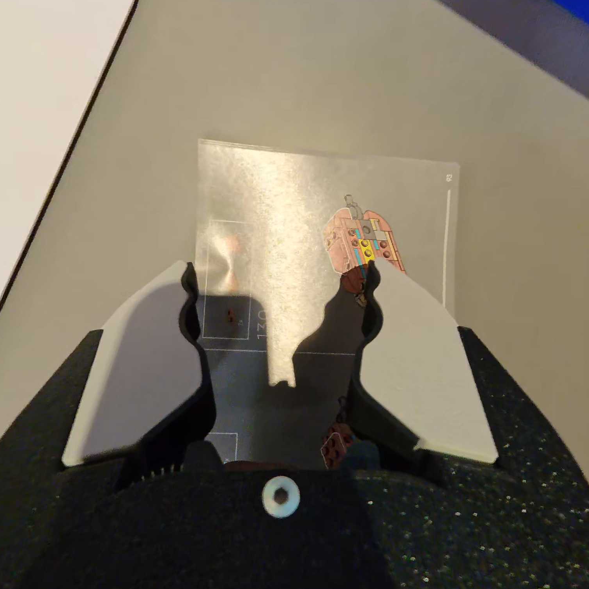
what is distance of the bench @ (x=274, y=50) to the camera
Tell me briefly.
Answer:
From the lens, the bench @ (x=274, y=50) is about 5.6 inches away.
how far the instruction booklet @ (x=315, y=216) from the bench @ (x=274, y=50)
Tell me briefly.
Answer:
Straight-line distance, the instruction booklet @ (x=315, y=216) to the bench @ (x=274, y=50): 3.1 inches.
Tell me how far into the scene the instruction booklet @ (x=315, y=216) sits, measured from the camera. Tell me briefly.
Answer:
The scene depth at the instruction booklet @ (x=315, y=216) is 5.9 inches.
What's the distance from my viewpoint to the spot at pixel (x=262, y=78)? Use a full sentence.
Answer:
From the viewpoint of this photo, the spot at pixel (x=262, y=78) is 5.6 inches away.
